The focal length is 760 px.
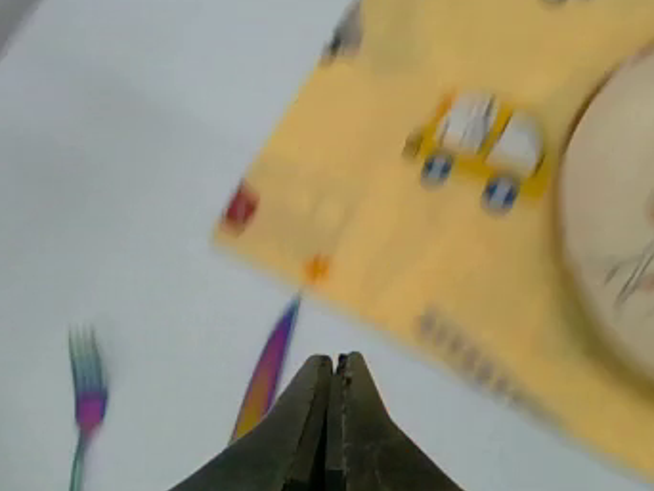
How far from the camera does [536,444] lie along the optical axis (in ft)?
1.140

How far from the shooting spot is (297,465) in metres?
0.089

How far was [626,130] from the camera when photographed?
373 mm

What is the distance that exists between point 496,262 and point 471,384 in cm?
6.4

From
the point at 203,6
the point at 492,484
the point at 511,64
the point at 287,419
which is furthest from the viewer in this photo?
the point at 203,6

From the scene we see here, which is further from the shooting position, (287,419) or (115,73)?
(115,73)

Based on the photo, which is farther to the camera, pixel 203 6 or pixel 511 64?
pixel 203 6

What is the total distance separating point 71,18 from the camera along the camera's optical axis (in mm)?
591

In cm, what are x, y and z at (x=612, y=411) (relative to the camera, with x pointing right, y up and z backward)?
(13.1, -7.6, -33.8)

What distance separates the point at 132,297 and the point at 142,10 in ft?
0.730

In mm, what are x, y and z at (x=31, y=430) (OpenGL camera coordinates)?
(-181, -114, -467)

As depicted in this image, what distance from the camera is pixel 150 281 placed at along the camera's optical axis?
471mm

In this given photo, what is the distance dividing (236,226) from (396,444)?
14.65 inches

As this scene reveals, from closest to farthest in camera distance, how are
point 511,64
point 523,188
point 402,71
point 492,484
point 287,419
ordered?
point 287,419 < point 492,484 < point 523,188 < point 511,64 < point 402,71

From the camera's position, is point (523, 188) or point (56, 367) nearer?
point (523, 188)

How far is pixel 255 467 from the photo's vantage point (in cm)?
8.9

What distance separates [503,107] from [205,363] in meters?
0.221

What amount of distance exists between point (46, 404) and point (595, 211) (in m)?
0.342

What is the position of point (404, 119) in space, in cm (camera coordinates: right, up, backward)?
(4.5, 7.3, -43.9)

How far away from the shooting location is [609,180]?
36.9 cm

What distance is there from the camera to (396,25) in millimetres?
465

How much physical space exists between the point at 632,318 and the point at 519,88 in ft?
0.475

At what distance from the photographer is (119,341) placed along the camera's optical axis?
1.526ft
